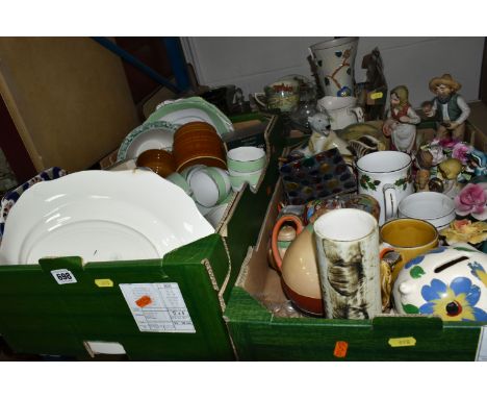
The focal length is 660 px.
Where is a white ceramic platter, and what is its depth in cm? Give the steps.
Pixel: (191, 114)
Endpoints: (156, 109), (229, 119)
Span in the image = √((229 − 156)² + (119 − 109)²) = 74 px
True span ≈ 17.2 cm
Depth = focal length × true span / span in the image = 660 × 17.2 / 74 = 153.4 cm
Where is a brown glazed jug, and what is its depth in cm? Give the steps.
Pixel: (299, 267)
Endpoints: (287, 215), (311, 315)
Span in the image = √((311 − 287)² + (315 − 215)²) = 103 px
True span ≈ 16.5 cm
Depth = focal length × true span / span in the image = 660 × 16.5 / 103 = 105.7 cm
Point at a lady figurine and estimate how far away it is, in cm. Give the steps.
Pixel: (401, 120)
Endpoints: (399, 85), (403, 151)
Span in the image = √((403 − 399)² + (151 − 85)²) = 66 px
True span ≈ 13.3 cm
Depth = focal length × true span / span in the image = 660 × 13.3 / 66 = 133.0 cm
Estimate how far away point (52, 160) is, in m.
1.376
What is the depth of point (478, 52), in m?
2.085
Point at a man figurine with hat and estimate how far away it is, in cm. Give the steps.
Pixel: (447, 107)
Endpoints: (441, 76), (454, 139)
Span in the image = √((454 − 441)² + (139 − 76)²) = 64 px
True span ≈ 12.7 cm
Depth = focal length × true span / span in the image = 660 × 12.7 / 64 = 131.0 cm
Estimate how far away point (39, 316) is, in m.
1.123
